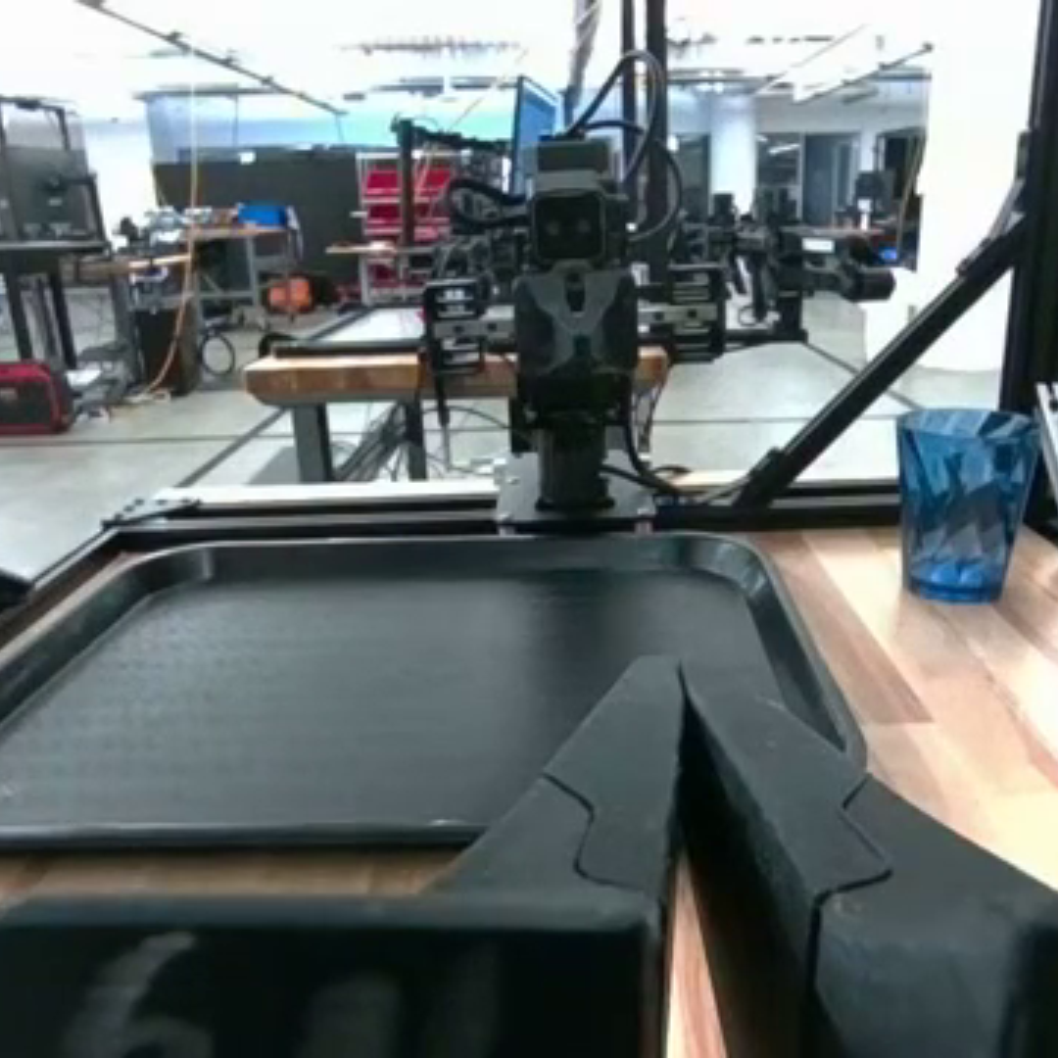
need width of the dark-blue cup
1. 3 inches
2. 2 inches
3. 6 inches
1.
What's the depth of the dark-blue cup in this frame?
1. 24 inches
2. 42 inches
1.
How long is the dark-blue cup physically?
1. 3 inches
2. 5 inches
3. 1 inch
2.
